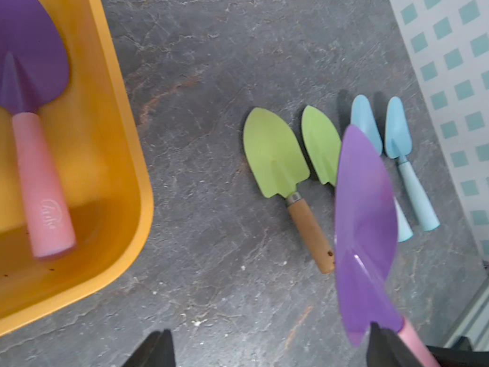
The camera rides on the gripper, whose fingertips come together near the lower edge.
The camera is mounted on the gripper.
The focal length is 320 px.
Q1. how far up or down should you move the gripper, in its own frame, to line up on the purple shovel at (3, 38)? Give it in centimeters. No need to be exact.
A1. It's 6 centimeters up.

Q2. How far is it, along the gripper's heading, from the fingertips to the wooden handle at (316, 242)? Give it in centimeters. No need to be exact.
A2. Around 21 centimeters forward.

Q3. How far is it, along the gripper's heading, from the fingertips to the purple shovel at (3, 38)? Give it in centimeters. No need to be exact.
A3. Around 20 centimeters forward.

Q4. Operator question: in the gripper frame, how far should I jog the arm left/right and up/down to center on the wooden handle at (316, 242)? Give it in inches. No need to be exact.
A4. You'd move 2 inches to the right and 5 inches down.

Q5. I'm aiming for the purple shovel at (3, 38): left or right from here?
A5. Looks like left.

